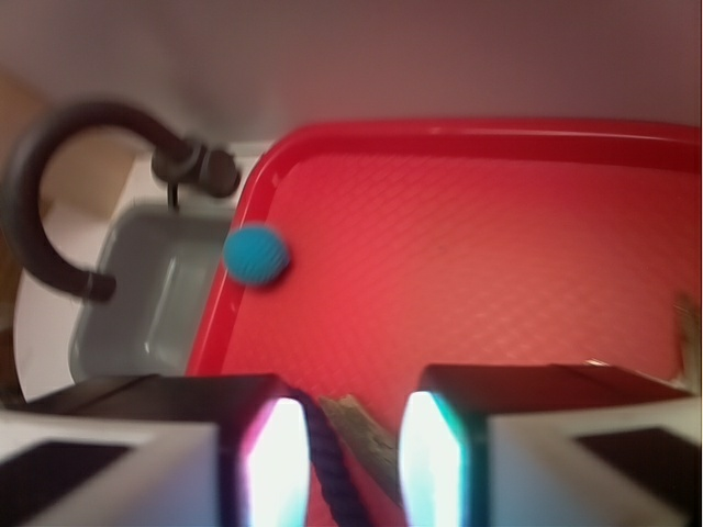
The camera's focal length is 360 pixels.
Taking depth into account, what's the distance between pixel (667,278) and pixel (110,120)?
31.9 cm
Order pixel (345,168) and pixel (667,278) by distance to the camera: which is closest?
Pixel (667,278)
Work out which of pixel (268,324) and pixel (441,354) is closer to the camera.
Pixel (441,354)
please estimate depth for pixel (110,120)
21.1 cm
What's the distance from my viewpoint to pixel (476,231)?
20.8 cm
